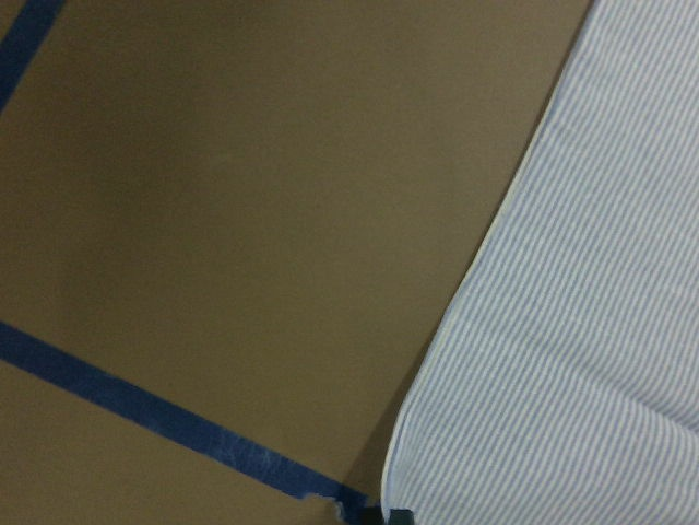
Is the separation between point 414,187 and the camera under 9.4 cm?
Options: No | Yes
No
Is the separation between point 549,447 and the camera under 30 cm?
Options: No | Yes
Yes
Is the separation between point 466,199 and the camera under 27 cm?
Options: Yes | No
Yes
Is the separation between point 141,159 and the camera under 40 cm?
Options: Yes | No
Yes
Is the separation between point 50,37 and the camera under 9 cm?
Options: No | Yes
No
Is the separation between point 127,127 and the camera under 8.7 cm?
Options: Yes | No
No
